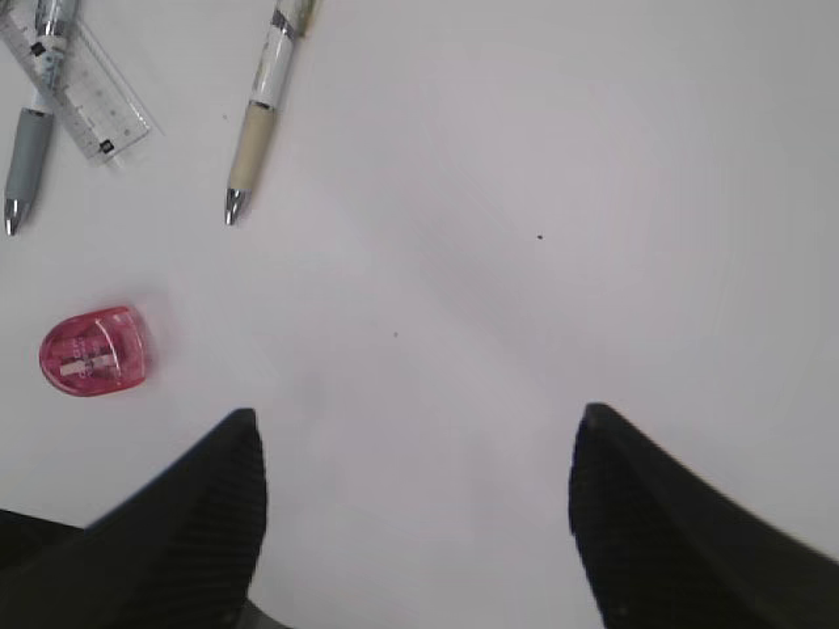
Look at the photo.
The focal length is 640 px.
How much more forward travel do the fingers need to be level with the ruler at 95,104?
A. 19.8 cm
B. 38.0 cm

A. 19.8 cm

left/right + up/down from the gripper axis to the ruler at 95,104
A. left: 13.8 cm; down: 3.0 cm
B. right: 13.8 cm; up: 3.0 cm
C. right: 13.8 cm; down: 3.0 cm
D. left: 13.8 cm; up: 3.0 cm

D. left: 13.8 cm; up: 3.0 cm

